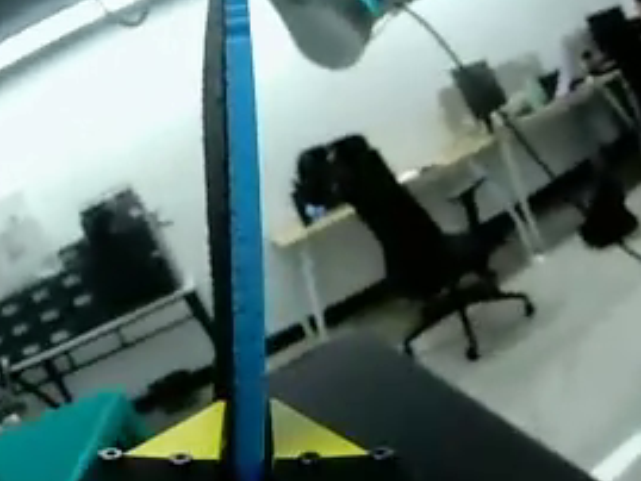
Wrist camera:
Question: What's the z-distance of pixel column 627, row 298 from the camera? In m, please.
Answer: 1.91 meters.

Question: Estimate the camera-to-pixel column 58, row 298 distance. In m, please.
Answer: 2.59 meters.

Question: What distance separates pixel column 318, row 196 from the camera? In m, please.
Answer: 3.10 meters.

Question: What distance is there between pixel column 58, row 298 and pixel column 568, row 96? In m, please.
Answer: 3.59 meters.

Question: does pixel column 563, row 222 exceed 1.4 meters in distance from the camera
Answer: Yes.

